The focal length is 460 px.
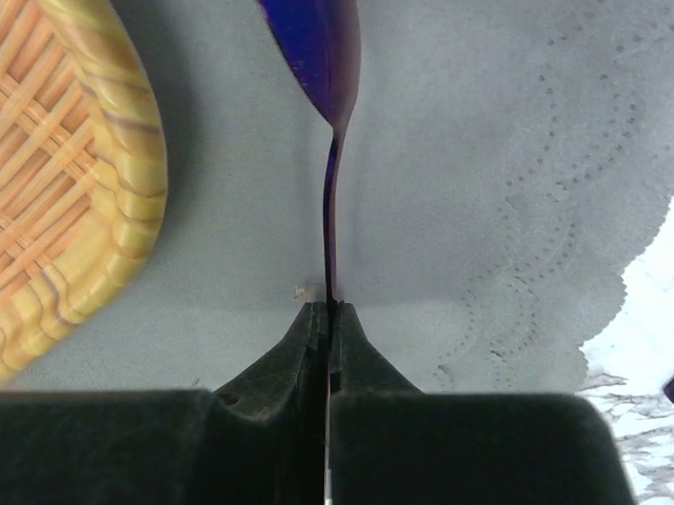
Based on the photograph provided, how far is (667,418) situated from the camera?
0.727 feet

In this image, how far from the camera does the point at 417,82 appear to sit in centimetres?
11.4

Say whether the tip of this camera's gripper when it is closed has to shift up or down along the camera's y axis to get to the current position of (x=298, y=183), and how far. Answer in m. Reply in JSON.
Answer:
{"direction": "up", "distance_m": 0.039}

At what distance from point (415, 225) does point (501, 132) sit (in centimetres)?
3.6

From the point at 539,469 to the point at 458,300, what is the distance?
130 mm

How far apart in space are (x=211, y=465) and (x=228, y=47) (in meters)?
0.098

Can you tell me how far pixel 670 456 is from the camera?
0.243 meters

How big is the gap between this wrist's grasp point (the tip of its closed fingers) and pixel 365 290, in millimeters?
13

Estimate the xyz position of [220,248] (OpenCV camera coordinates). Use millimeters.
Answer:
(-35, -1, 140)

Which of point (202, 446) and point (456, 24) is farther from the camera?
point (456, 24)

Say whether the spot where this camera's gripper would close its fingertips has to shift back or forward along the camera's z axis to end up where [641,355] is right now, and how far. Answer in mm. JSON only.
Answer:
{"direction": "forward", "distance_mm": 44}

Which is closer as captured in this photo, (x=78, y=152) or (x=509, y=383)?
(x=78, y=152)

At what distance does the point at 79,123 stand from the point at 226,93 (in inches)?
1.33

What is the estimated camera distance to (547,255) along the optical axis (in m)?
0.143

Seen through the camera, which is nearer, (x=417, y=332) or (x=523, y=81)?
(x=523, y=81)

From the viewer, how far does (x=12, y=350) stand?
12.8 centimetres

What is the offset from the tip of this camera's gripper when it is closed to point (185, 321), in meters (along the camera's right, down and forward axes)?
(-0.050, 0.003, 0.006)

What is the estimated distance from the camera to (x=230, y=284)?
148mm

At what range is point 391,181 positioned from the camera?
130 millimetres

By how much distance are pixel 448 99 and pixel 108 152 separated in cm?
8.2

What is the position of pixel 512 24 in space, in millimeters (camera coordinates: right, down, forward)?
(41, -54, 106)

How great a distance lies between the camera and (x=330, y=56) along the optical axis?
0.101m

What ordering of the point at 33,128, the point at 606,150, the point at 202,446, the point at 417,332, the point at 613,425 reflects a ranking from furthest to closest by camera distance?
the point at 613,425, the point at 417,332, the point at 606,150, the point at 33,128, the point at 202,446

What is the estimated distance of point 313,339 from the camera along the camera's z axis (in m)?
0.109

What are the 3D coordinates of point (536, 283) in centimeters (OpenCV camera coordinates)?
(6.7, 1.0, 15.0)

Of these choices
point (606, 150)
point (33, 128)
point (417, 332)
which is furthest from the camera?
point (417, 332)

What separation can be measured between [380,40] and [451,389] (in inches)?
5.32
